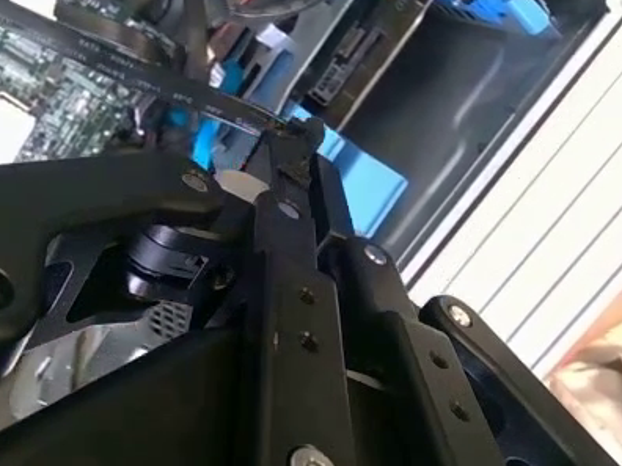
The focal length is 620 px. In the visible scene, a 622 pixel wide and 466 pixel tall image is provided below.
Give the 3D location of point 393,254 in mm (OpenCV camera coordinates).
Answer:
(31, 8, 236)

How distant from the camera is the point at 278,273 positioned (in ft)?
0.315

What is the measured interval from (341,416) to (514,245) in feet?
1.307

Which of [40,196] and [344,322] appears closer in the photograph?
[40,196]

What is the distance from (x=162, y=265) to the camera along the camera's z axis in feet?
0.346

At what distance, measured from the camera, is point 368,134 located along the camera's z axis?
29.3 cm

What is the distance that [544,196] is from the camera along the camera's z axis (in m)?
0.438

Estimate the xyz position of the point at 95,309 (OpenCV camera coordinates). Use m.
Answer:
(-0.036, 0.013, 0.101)

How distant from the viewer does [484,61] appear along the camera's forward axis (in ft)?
0.831

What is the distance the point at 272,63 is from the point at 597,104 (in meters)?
0.273

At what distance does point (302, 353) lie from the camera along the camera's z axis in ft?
0.270

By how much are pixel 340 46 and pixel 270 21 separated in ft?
0.142

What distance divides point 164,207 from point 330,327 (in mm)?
34

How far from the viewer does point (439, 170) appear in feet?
0.793

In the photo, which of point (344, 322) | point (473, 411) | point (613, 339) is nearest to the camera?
point (473, 411)

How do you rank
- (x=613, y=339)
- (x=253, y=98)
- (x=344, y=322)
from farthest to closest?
(x=613, y=339), (x=253, y=98), (x=344, y=322)

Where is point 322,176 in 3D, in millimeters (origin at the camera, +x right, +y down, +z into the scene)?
(3, -14, 149)

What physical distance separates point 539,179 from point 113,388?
0.405 meters

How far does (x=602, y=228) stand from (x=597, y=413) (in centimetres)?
37.3

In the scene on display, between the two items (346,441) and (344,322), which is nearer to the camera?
(346,441)

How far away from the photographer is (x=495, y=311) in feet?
1.542

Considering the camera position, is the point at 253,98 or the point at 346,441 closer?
the point at 346,441

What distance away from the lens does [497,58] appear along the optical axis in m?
0.248
